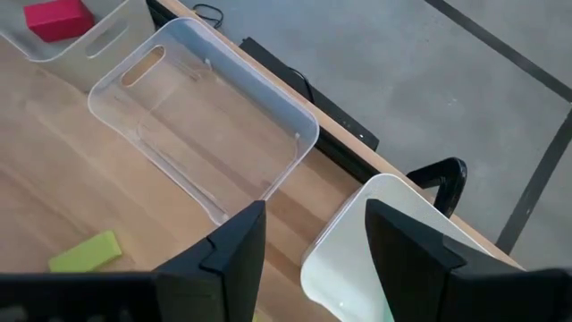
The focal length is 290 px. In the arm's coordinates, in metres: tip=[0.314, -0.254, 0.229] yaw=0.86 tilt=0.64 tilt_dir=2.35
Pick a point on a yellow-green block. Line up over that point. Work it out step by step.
Yellow-green block: pixel (82, 258)
Going straight down, the gripper lands at: (287, 232)
Error right in the picture: about -0.216 m
Error up in the picture: about -0.029 m
Picture right, in the arm's axes = (cos(yaw), sin(yaw)) = (cos(0.86), sin(0.86)) = (0.652, 0.758)
Picture up, in the arm's axes = (-sin(yaw), cos(yaw)) = (-0.758, 0.652)
Move = error right * picture right + error up * picture up = -0.216 * (0.652, 0.758) + (-0.029) * (-0.758, 0.652) = (-0.119, -0.183) m
Goal = tip + move = (0.314, -0.254) + (-0.119, -0.183) = (0.195, -0.437) m
Length of the move = sqrt((-0.119)^2 + (-0.183)^2) = 0.218 m
Lined up before the move (within 0.02 m)? 0.218 >= 0.02, so no
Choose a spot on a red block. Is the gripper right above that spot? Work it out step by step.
Red block: pixel (58, 18)
Going straight down, the gripper lands at: (287, 232)
Error right in the picture: about -0.284 m
Error up in the picture: about 0.252 m
Picture right, in the arm's axes = (cos(yaw), sin(yaw)) = (cos(0.86), sin(0.86)) = (0.652, 0.758)
Picture up, in the arm's axes = (-sin(yaw), cos(yaw)) = (-0.758, 0.652)
Move = error right * picture right + error up * picture up = -0.284 * (0.652, 0.758) + 0.252 * (-0.758, 0.652) = (-0.376, -0.051) m
Goal = tip + move = (0.314, -0.254) + (-0.376, -0.051) = (-0.062, -0.305) m
Length of the move = sqrt((-0.376)^2 + (-0.051)^2) = 0.379 m
Lined up (within 0.02 m)? 0.379 >= 0.02, so no
